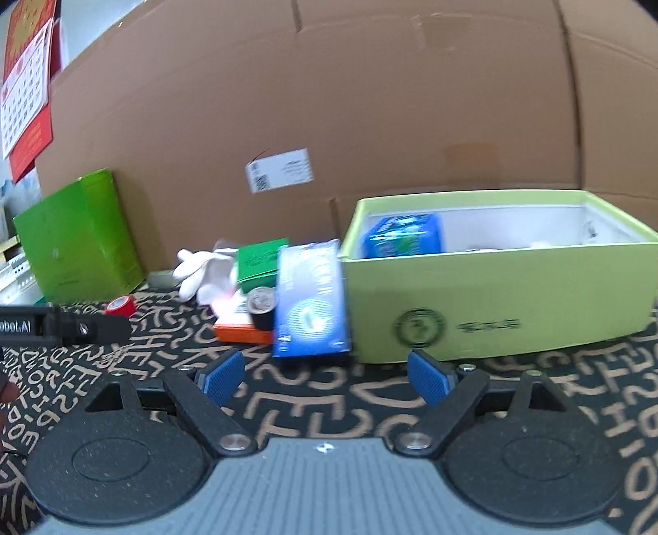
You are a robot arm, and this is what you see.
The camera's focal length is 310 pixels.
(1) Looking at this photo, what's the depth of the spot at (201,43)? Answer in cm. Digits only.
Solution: 28.6
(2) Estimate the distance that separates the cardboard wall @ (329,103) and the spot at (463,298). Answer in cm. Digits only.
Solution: 26.3
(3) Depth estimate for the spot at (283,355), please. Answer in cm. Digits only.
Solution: 22.6
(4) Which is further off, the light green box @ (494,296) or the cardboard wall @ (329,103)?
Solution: cardboard wall
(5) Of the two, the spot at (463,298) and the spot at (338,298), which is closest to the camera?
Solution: spot at (463,298)
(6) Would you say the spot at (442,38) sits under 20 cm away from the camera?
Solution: No
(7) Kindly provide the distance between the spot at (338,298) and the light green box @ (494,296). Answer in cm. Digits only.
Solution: 12.2
